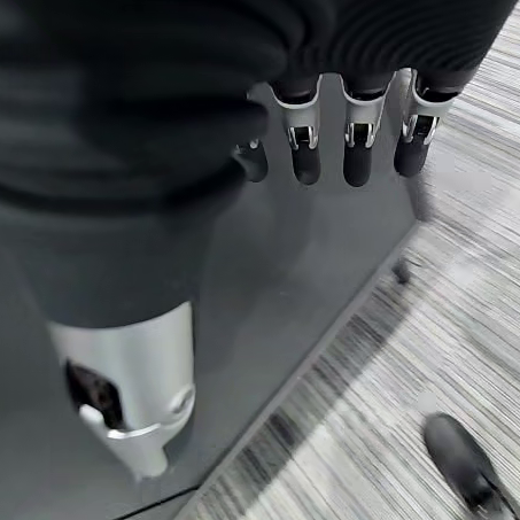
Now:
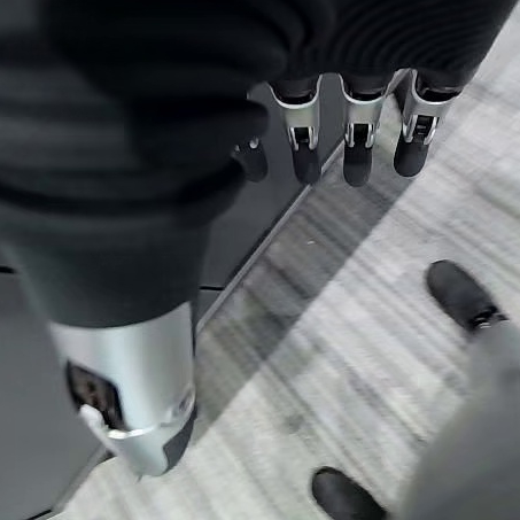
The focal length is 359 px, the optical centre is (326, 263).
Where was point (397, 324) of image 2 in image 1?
[389, 483]
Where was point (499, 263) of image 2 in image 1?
[495, 422]
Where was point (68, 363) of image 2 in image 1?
on the gripper
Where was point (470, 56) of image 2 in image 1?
on the gripper
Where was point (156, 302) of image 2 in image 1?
on the gripper
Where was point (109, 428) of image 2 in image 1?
on the gripper
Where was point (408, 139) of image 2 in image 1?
on the gripper
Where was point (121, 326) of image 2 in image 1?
on the gripper
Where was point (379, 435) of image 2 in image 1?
out of view
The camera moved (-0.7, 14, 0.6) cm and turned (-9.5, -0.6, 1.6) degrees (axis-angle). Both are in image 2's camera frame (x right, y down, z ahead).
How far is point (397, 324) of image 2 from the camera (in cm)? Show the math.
Same point in image 1: (389, 483)
Lens distortion: small
Corrected for the turn = (389, 483) rotated by (9.5, 0.6, -1.6) degrees = (393, 407)
Parallax in y = 407 - 324 = 83 px
Pixels from centre = 407 - 263 = 144 px
Depth = (focal length × move down - pixels from centre × move ahead) / parallax = (359 × 14 - 144 × 0.6) / 83 = (5026 - 86.4) / 83 = 4939.6 / 83 = 59.5 cm
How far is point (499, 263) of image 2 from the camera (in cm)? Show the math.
Same point in image 1: (495, 422)
Lens distortion: small
Corrected for the turn = (495, 422) rotated by (9.5, 0.6, -1.6) degrees = (493, 351)
Parallax in y = 351 - 263 = 88 px
Pixels from centre = 351 - 263 = 88 px
Depth = (focal length × move down - pixels from centre × move ahead) / parallax = (359 × 14 - 88 × 0.6) / 88 = (5026 - 52.8) / 88 = 4973.2 / 88 = 56.5 cm
